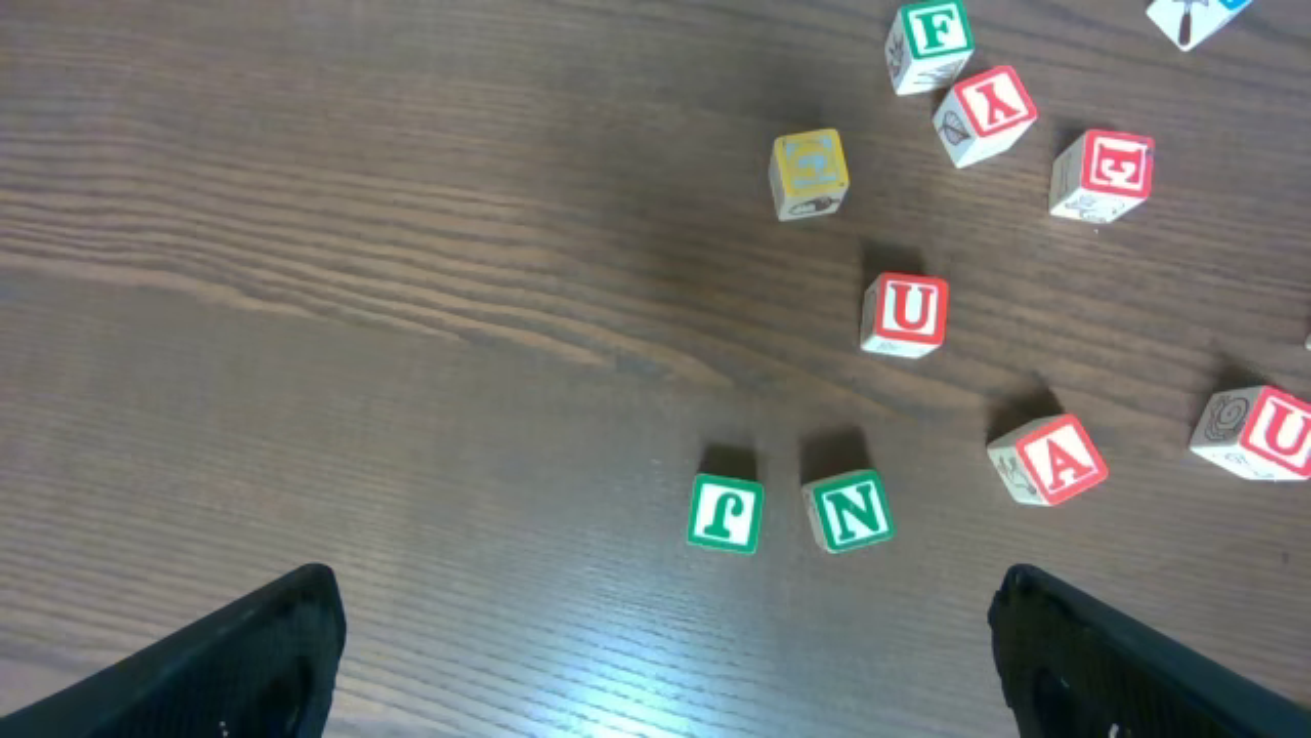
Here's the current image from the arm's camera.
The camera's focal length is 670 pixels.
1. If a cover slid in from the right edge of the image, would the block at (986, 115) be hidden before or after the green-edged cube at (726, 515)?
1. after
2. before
2
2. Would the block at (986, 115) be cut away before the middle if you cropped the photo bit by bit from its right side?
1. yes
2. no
1
